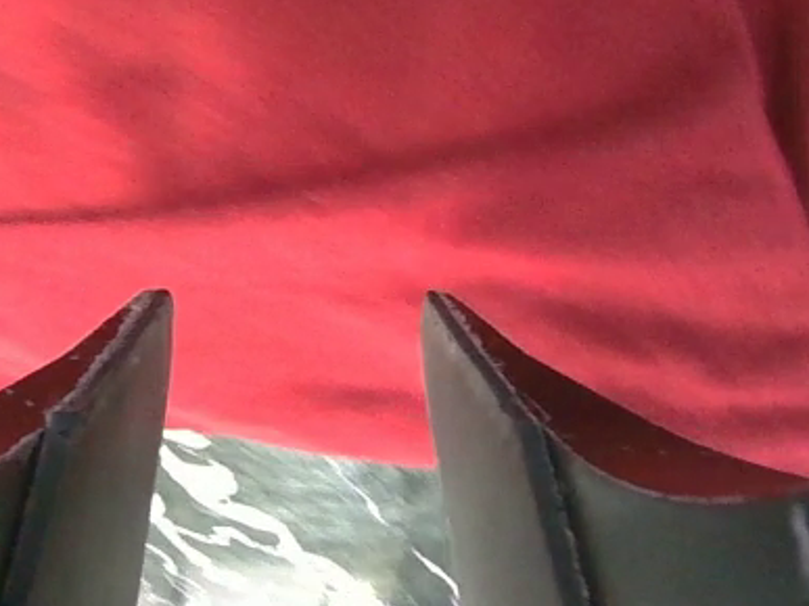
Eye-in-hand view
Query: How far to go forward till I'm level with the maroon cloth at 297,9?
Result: About 0.037 m.
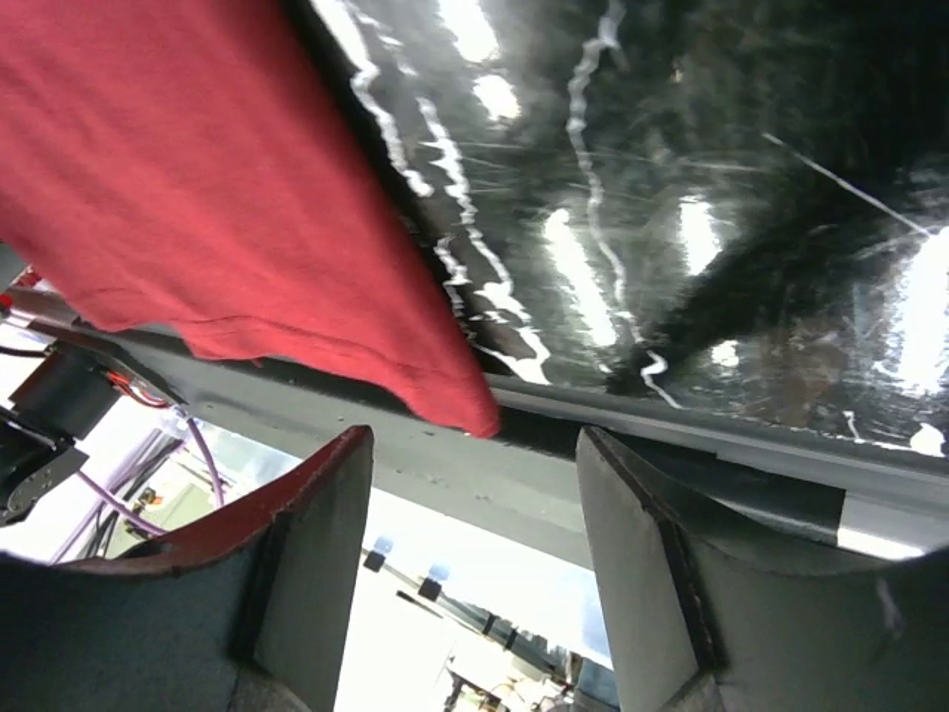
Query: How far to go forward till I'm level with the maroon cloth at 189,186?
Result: About 0.044 m.
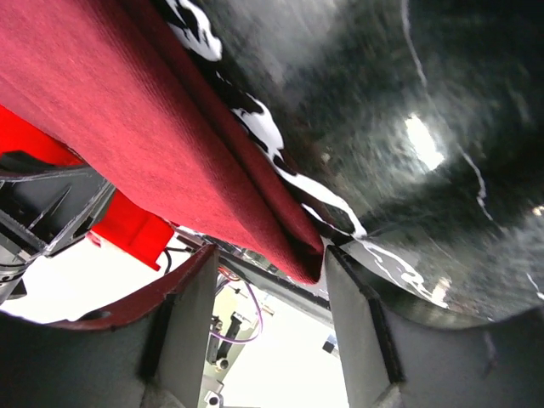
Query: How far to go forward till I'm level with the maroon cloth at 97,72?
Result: About 0.007 m.
